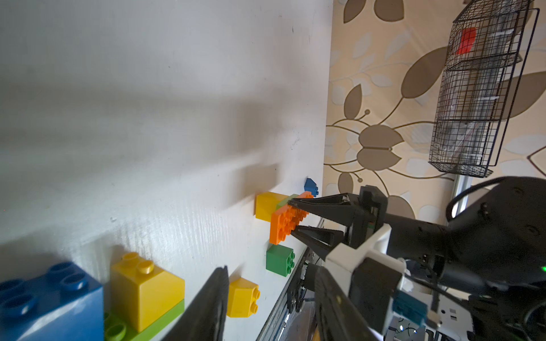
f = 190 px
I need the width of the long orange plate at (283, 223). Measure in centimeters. Close to 4.8 cm.
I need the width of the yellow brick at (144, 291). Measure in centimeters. Close to 4.3 cm.
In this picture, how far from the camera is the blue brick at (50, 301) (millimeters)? 79 mm from the camera.
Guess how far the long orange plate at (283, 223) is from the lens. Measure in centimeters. Its depth is about 23.7 cm.
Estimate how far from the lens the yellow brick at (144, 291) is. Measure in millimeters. 108 mm.
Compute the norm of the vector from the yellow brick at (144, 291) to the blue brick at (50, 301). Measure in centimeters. Somewhere around 3.8 cm.
